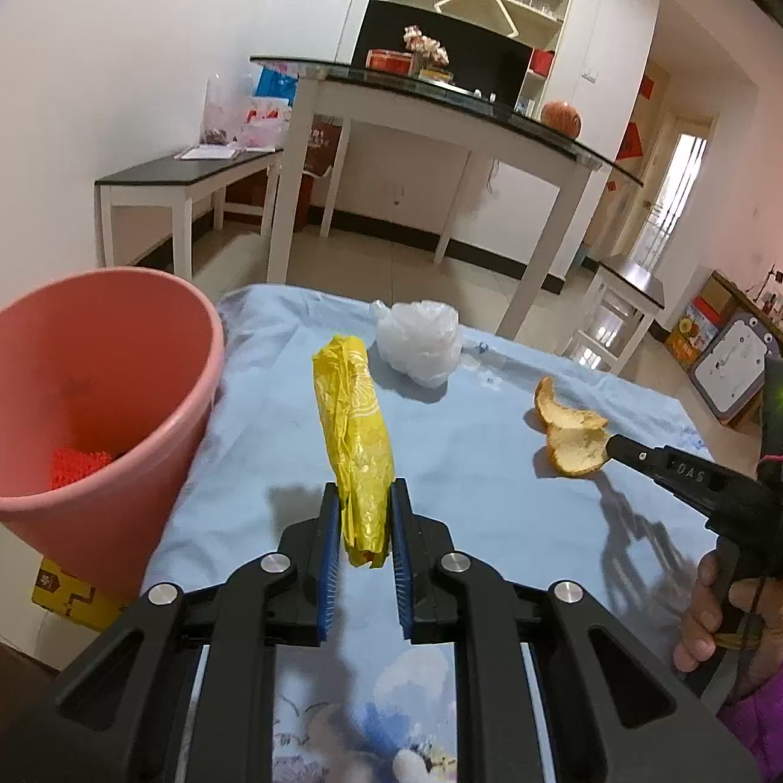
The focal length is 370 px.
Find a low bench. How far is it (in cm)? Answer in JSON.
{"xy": [182, 175], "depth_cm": 75.4}
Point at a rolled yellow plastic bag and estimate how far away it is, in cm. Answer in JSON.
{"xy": [355, 415], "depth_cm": 13.3}
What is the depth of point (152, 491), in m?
0.16
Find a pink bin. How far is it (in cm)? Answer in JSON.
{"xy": [121, 517], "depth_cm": 15.1}
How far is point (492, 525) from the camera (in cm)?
20.2
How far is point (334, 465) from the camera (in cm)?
12.1
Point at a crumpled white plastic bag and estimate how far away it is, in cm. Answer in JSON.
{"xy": [420, 346], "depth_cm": 25.2}
